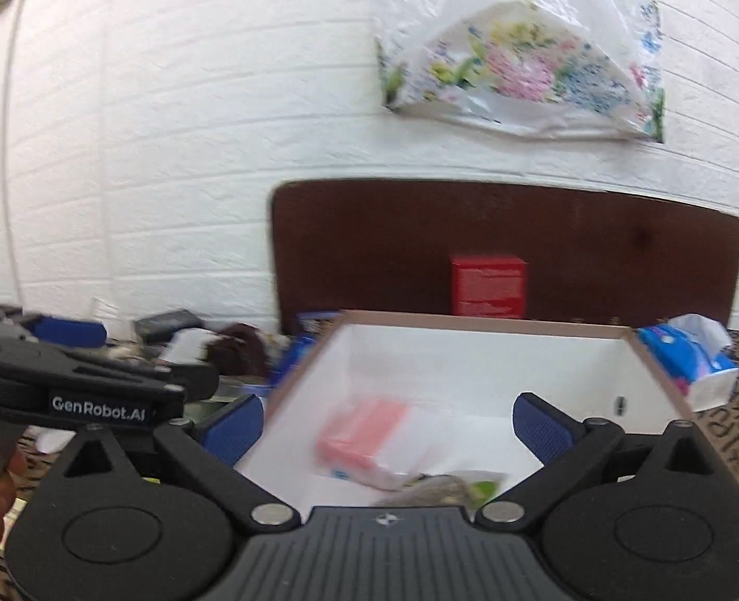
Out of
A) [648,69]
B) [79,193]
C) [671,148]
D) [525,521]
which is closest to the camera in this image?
[525,521]

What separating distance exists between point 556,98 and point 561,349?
0.310 metres

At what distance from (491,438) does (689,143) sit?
0.556m

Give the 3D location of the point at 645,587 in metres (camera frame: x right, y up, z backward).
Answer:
(0.036, -0.038, -0.032)

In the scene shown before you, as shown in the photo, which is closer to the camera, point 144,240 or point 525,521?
point 525,521

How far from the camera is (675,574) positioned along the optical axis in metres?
0.031

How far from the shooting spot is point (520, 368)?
1.089 ft

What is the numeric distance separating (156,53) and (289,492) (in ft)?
1.893

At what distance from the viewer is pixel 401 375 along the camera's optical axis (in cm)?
36.1

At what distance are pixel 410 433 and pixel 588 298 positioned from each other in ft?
1.124

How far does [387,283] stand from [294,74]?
30.0 cm

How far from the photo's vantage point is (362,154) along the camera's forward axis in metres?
0.466

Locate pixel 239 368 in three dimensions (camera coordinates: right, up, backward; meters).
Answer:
(-0.117, -0.060, -0.335)

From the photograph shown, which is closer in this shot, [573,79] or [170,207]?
[573,79]

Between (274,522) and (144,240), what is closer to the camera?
(274,522)

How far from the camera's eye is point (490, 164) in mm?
464

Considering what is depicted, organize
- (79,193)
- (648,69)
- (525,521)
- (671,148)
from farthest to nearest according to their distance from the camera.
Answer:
(79,193) → (671,148) → (648,69) → (525,521)

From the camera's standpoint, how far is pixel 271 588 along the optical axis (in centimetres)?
4.0

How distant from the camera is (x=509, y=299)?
0.458 meters

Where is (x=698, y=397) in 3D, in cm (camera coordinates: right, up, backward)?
(35.1, -10.3, -30.0)

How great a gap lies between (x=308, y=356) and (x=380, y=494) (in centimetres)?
11.6

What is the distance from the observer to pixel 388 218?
0.474 meters

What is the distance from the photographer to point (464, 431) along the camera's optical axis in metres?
0.338
